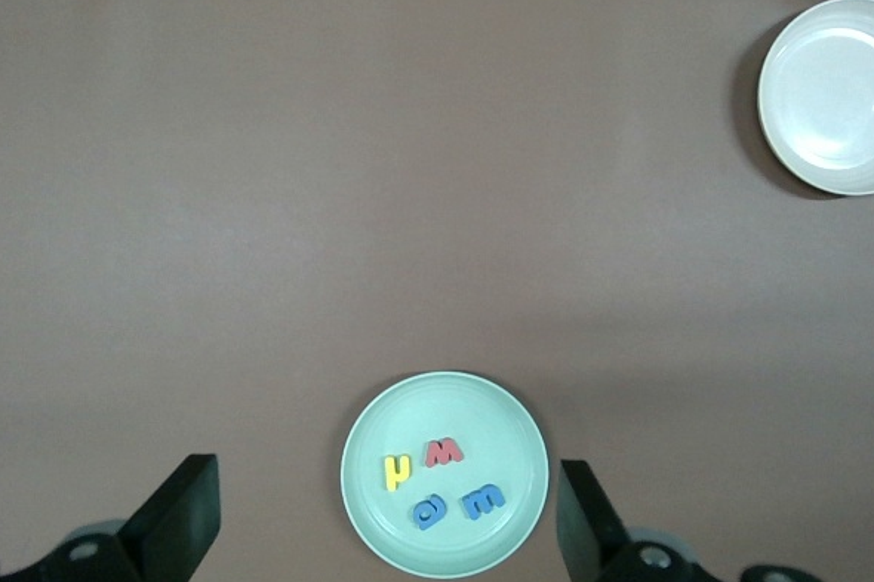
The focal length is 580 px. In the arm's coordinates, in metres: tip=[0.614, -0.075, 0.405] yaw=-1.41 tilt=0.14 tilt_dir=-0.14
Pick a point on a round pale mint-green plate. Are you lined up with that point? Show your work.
Round pale mint-green plate: at (442, 405)
Where the gripper would land: (399, 353)
Gap right in the picture ≈ 0.041 m
Gap up in the picture ≈ -0.051 m
Picture right, in the arm's axes = (cos(yaw), sin(yaw)) = (cos(-1.41), sin(-1.41)) = (0.160, -0.987)
Picture up, in the arm's axes = (-sin(yaw), cos(yaw)) = (0.987, 0.160)
Move = gap right × picture right + gap up × picture up = 0.041 × (0.160, -0.987) + (-0.051) × (0.987, 0.160) = (-0.044, -0.049) m
New position = tip + move = (0.614, -0.075) + (-0.044, -0.049) = (0.570, -0.124) m
Length of the move = √((-0.044)² + (-0.049)²) = 0.066 m
Lined up (within 0.02 m)? 0.066 ≥ 0.02, so no
